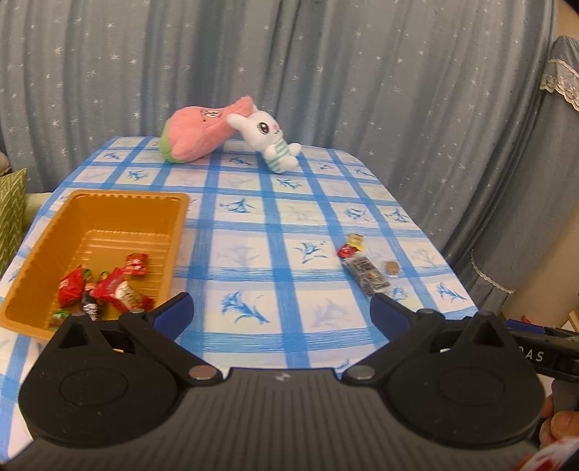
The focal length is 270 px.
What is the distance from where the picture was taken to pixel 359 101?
846 mm

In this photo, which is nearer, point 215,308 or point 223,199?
point 215,308

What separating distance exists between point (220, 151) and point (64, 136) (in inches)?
24.24

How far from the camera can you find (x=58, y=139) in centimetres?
68.2

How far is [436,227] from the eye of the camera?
120.0cm

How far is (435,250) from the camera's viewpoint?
50.5 centimetres

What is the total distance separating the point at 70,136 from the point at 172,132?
0.541m

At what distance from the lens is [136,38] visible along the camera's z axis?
57.1 cm

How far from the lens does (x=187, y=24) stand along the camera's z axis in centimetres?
59.3

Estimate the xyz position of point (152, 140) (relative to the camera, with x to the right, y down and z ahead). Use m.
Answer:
(-0.396, -0.271, 0.727)

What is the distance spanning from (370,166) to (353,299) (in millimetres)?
753

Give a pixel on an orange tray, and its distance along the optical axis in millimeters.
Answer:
(118, 202), 375 millimeters

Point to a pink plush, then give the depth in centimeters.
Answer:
(197, 132), 55.9 centimeters

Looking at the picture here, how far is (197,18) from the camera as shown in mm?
592

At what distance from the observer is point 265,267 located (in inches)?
15.75

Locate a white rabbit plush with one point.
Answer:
(270, 140)

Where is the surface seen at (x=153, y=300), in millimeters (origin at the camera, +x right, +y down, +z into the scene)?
(-163, 90, 307)

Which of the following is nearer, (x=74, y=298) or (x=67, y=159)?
(x=74, y=298)

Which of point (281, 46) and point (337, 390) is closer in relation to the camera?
point (337, 390)

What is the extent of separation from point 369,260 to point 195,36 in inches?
30.77
